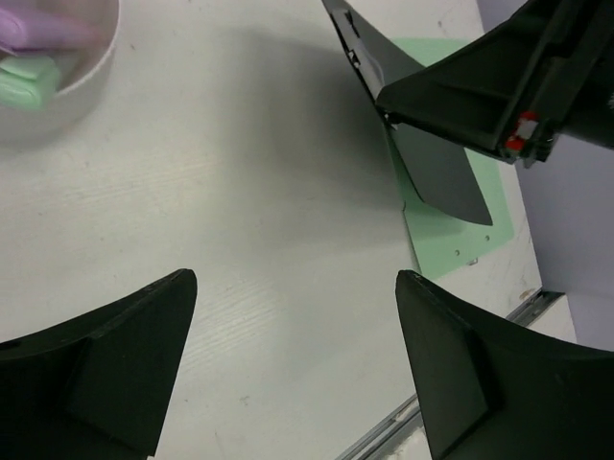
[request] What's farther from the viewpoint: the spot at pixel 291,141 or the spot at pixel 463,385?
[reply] The spot at pixel 291,141, by depth.
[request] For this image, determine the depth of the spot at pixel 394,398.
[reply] The camera is 44.9 centimeters from the spot at pixel 394,398.
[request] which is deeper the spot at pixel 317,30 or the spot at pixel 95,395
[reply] The spot at pixel 317,30.
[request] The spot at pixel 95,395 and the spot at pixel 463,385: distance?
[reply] Looks like 8.2 centimeters.
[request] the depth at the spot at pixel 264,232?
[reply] The spot at pixel 264,232 sits about 36.5 centimeters away.
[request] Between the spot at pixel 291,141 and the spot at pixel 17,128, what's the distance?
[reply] Straight line: 22.6 centimeters.
